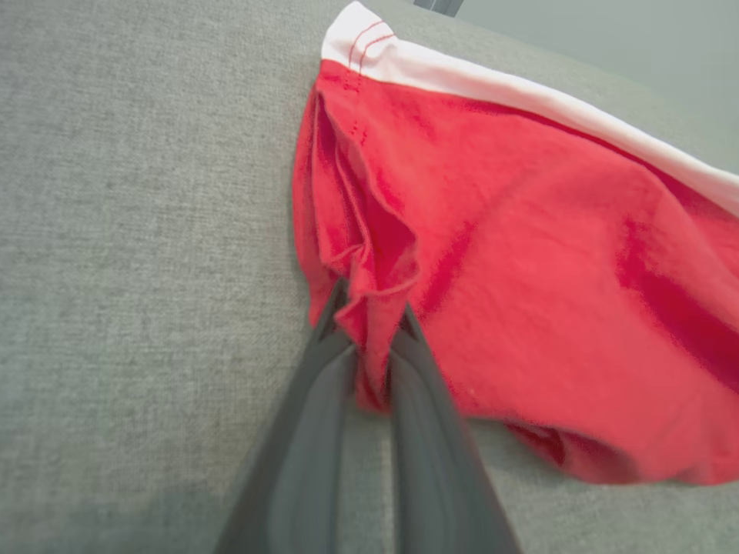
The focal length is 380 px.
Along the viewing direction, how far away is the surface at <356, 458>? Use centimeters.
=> 9.4 centimeters
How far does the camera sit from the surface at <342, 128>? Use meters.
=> 0.133 meters
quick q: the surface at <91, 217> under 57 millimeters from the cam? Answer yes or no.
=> no
